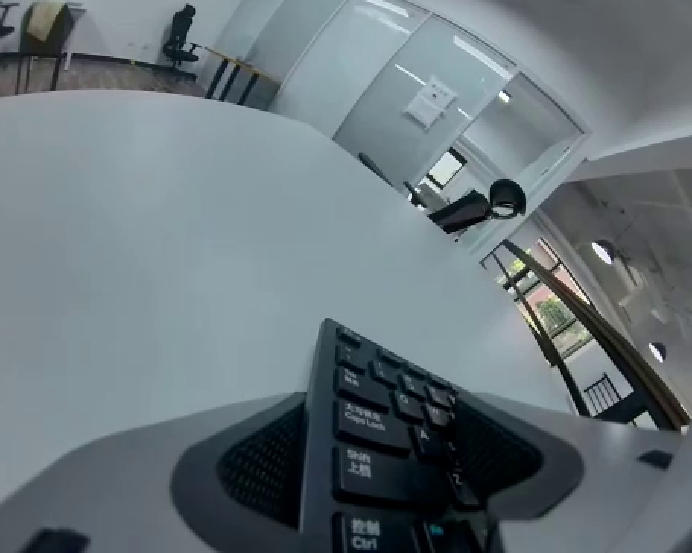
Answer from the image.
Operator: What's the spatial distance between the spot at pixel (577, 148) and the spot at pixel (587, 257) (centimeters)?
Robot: approx. 344.7 centimeters
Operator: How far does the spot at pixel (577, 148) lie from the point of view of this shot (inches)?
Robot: approx. 51.2 inches
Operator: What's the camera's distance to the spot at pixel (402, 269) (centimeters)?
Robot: approx. 29.2 centimeters
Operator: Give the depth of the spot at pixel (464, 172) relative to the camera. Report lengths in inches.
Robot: approx. 154.7 inches
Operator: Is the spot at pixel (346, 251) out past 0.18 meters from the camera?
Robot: yes
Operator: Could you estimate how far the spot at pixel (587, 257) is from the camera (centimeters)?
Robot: approx. 314.0 centimeters
